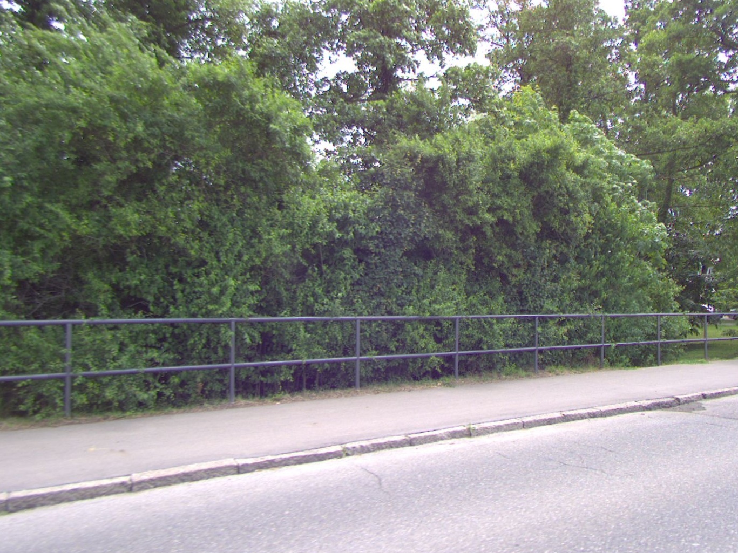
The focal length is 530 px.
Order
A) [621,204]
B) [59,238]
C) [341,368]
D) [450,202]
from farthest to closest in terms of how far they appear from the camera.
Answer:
[621,204] → [450,202] → [341,368] → [59,238]

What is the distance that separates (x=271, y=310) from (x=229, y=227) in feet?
4.72

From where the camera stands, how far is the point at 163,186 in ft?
24.3

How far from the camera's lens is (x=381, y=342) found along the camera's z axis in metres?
8.93

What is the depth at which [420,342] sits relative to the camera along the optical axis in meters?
9.10

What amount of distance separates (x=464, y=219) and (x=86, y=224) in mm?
5869

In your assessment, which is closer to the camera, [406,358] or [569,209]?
[406,358]

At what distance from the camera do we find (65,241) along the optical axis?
695 centimetres

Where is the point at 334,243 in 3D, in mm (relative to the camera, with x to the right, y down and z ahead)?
(-539, -508, 8642)

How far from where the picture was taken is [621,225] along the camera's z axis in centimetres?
1144

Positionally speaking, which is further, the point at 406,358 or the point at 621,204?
the point at 621,204

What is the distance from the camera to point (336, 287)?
853cm

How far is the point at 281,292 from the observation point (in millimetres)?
8077

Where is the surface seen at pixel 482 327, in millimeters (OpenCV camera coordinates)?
(2092, 896, 9633)

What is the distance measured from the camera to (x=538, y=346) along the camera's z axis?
10.4 meters

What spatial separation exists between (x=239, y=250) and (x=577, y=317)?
7.14 metres

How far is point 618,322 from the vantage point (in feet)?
37.4

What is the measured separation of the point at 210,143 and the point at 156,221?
4.08ft

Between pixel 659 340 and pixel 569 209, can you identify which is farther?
pixel 659 340

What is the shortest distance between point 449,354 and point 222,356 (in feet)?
13.4

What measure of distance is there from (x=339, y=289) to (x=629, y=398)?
15.1 ft

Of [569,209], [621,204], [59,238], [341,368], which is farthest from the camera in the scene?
[621,204]

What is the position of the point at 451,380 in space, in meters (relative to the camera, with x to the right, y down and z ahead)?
(1.38, 1.67, 8.85)
